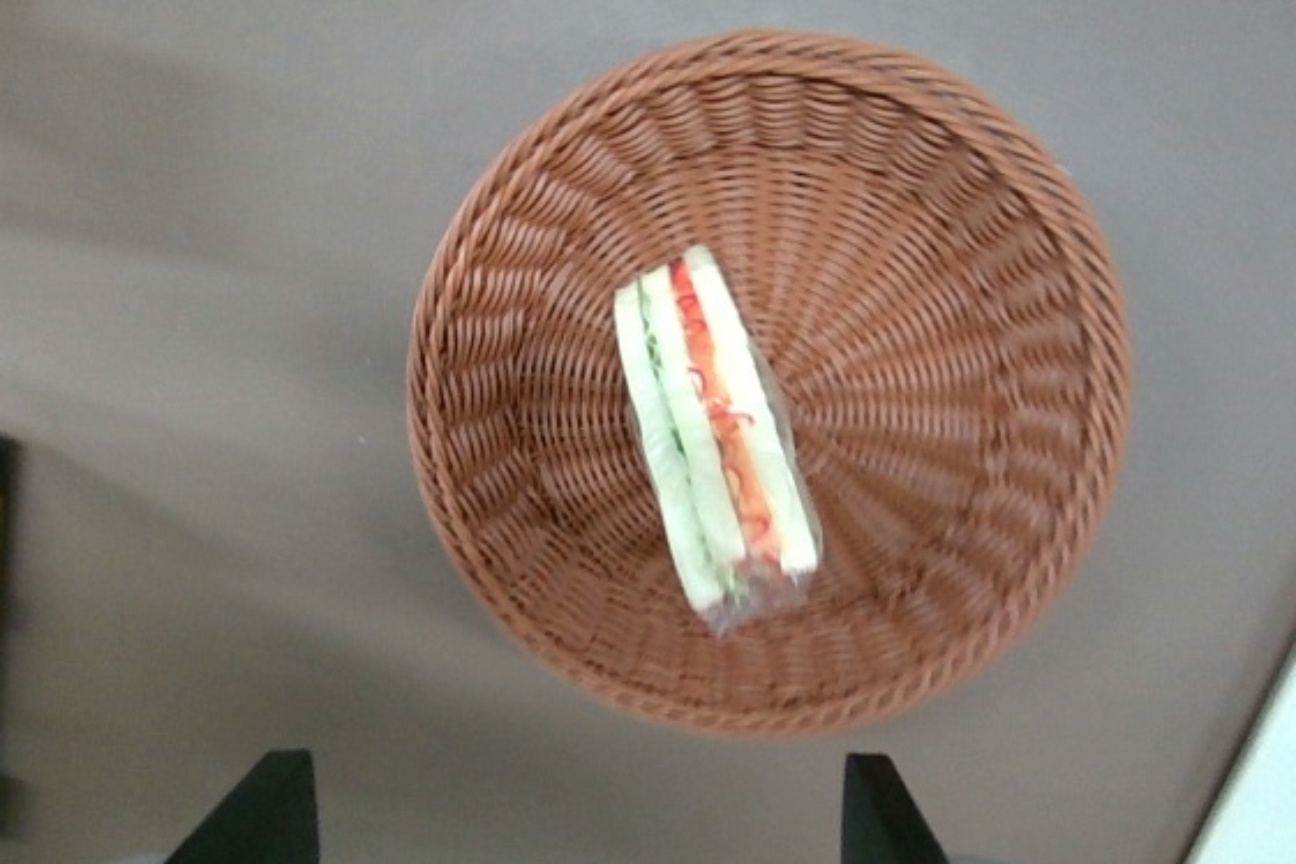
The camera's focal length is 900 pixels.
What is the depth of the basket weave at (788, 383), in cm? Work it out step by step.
Actual size: about 28.7 cm
Endpoints: (410, 383), (1126, 383)
Size in pixels = 1126 - 410 = 716 px
Distance from the camera = focal length * actual size / size in pixels = 900 * 28.7 / 716 = 36.1 cm
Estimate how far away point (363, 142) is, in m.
0.398
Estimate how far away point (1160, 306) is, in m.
0.396
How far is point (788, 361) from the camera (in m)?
0.392
